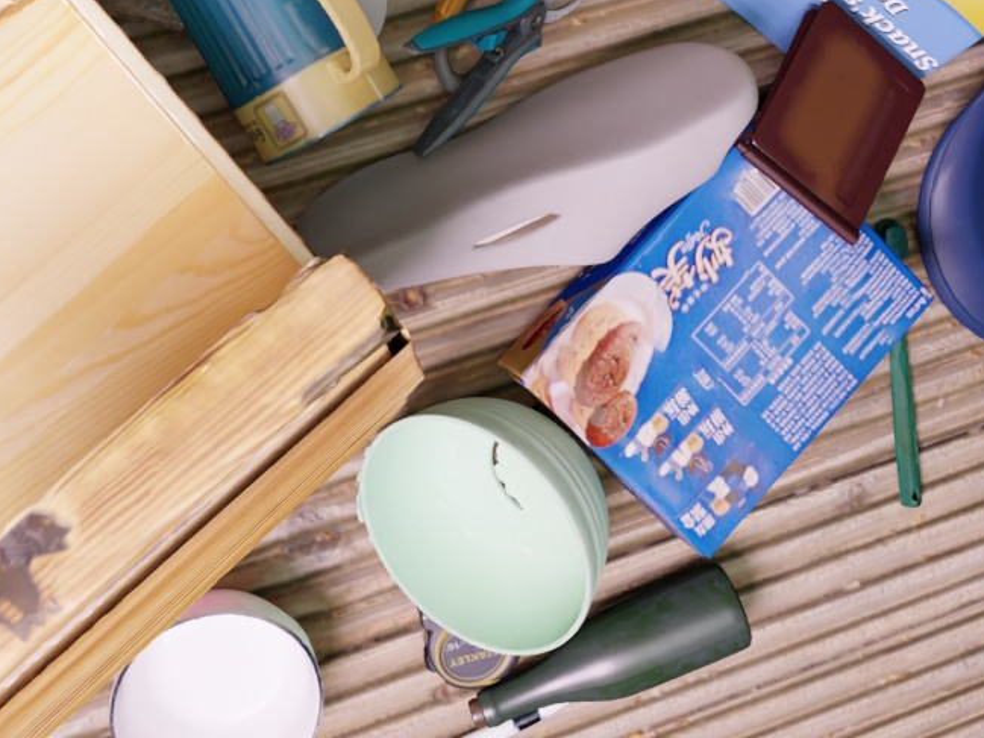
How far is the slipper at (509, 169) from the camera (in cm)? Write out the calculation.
Edge pixels: (314, 253), (745, 61)
True span across the line of sight ≈ 26.2 cm
Span in the image = √((745 − 314)² + (253 − 61)²) = 472 px
Focal length ≈ 1390 px
Depth = focal length × true span ÷ span in the image = 1390 × 26.2 ÷ 472 = 77.2 cm
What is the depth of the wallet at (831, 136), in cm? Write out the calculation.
Edge pixels: (875, 38), (793, 197)
True span across the line of sight ≈ 10.2 cm
Span in the image = √((875 − 793)² + (197 − 38)²) = 179 px
Depth = focal length × true span ÷ span in the image = 1390 × 10.2 ÷ 179 = 79.2 cm
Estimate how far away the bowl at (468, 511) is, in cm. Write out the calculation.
Edge pixels: (490, 398), (490, 652)
True span across the line of sight ≈ 14.4 cm
Span in the image = 652 − 398 = 254 px
Depth = focal length × true span ÷ span in the image = 1390 × 14.4 ÷ 254 = 78.8 cm
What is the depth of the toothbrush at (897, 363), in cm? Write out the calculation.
Edge pixels: (889, 219), (917, 507)
True span across the line of sight ≈ 18.3 cm
Span in the image = √((917 − 889)² + (507 − 219)²) = 289 px
Depth = focal length × true span ÷ span in the image = 1390 × 18.3 ÷ 289 = 88.0 cm
